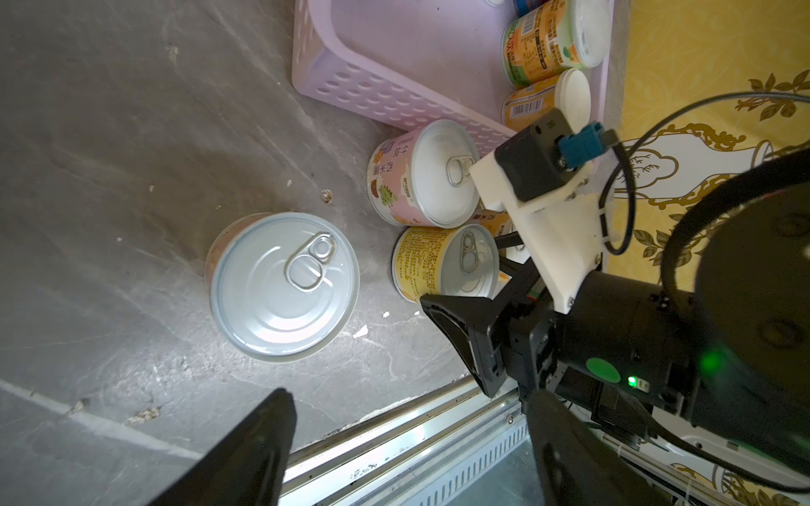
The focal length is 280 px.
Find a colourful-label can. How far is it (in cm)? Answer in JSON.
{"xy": [445, 260], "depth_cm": 21.9}
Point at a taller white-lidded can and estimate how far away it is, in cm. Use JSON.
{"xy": [420, 188], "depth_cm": 20.1}
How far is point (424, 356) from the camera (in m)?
0.299
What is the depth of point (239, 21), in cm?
17.7
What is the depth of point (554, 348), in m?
0.166
